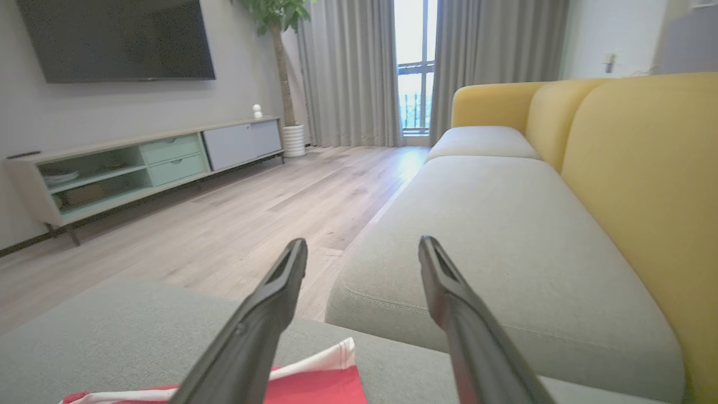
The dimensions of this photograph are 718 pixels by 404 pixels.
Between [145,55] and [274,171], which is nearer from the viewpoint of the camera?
[145,55]

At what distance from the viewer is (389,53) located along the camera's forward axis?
10.379 ft

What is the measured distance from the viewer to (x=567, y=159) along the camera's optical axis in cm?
113.0

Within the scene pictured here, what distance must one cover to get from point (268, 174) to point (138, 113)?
1066 millimetres

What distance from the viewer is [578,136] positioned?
1.040m

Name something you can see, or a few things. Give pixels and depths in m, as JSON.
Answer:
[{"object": "garment", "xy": [320, 388], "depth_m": 0.286}, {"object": "low TV cabinet", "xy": [140, 162], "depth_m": 1.755}]

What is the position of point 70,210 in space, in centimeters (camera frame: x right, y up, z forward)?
(-165.8, 7.8, 151.2)

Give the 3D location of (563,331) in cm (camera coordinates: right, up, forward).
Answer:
(29.3, -15.6, 38.9)

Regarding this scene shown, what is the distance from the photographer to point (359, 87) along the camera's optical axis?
3.446m

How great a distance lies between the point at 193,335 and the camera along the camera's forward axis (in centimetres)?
37.6

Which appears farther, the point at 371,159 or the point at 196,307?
the point at 371,159

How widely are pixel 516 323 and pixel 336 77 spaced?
3.717 m

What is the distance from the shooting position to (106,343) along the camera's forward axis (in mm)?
367

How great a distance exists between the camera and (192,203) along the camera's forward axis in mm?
2027

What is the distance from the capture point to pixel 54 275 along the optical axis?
1241 millimetres

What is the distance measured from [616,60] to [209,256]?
235.8cm

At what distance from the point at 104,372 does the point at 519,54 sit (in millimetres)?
3576

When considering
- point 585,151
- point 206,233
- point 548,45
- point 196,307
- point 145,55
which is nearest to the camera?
point 196,307
